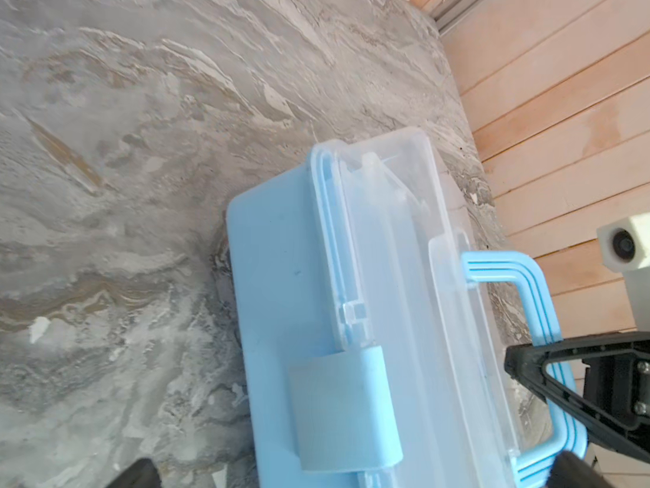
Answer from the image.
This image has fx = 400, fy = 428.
Depth order question: does the surface at (539, 4) come after the surface at (207, 17) going away from the camera? Return a boolean. -> true
From this vantage point, how far off is the surface at (632, 207)? -> 569 mm
Please verify whether the lens is less than 99 mm from the surface at (53, 178). Return a boolean. -> false
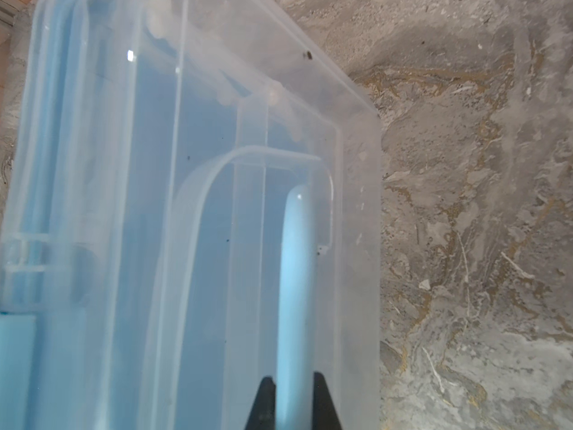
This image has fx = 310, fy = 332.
Depth order question: does the surface at (437, 28) come after the surface at (40, 407) going away from the camera? Return a boolean. -> true
From this vantage point, how far off is the surface at (348, 71)? -> 222 mm
Please verify whether the lens is less than 300 mm from the surface at (408, 338). Return a boolean. -> true
